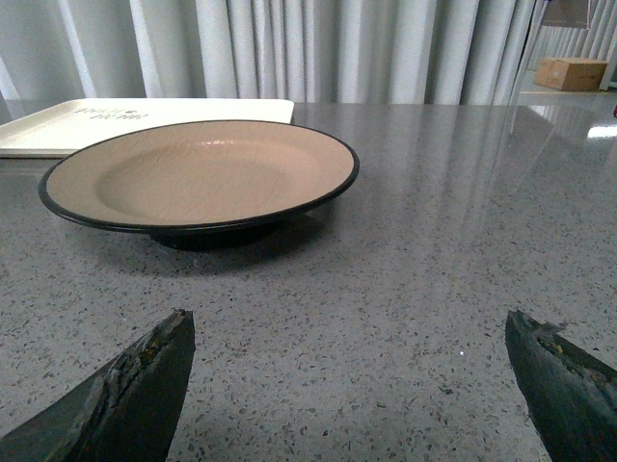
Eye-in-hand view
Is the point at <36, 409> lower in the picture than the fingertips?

yes

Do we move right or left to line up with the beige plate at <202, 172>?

left

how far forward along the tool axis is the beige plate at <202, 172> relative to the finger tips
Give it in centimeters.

24.7

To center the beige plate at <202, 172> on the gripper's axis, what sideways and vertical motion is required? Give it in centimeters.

left: 10.3, down: 5.3

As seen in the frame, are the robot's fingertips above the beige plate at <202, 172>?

no

